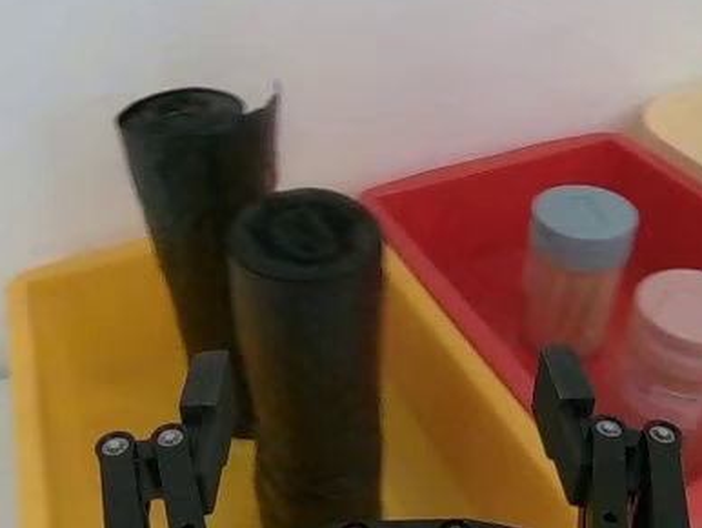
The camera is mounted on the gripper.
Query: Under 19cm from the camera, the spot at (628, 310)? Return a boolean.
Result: false
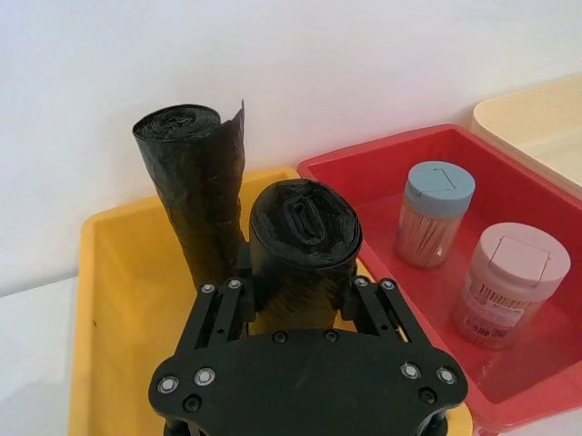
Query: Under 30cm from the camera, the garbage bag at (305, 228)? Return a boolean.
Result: true
